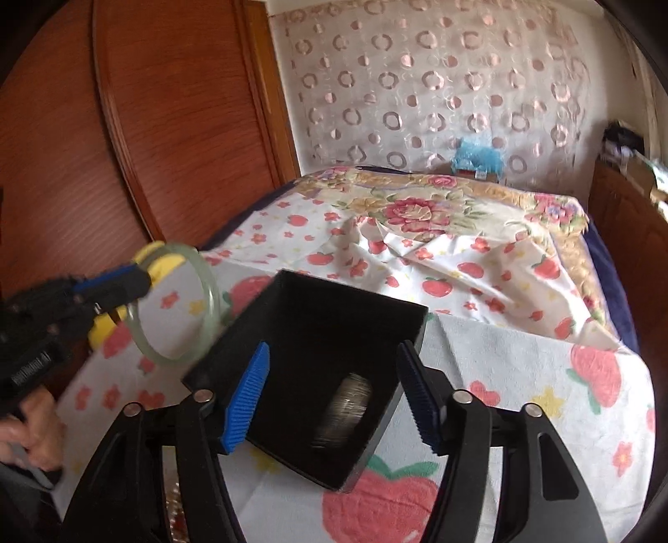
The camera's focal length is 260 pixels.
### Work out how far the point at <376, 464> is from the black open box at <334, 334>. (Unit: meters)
about 0.111 meters

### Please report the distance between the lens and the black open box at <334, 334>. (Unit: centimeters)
about 21.2 centimeters

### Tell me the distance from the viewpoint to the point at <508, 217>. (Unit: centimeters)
about 81.4 centimeters

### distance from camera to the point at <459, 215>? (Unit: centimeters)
about 87.4 centimeters

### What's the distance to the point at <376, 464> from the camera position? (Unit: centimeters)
about 13.9 centimeters

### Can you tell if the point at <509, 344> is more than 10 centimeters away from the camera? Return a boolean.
true

